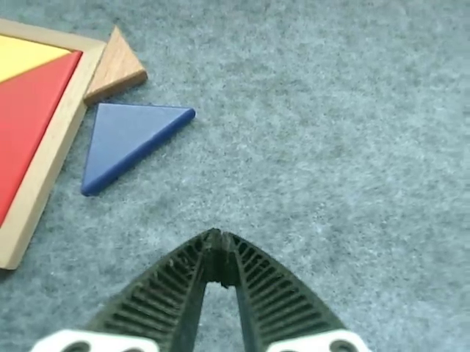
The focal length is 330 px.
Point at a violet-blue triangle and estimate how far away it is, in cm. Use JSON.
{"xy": [125, 140], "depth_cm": 15.7}
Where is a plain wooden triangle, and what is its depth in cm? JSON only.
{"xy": [116, 70], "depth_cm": 17.0}
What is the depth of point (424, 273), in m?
0.15
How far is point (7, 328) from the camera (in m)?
0.14
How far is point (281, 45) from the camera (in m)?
0.19
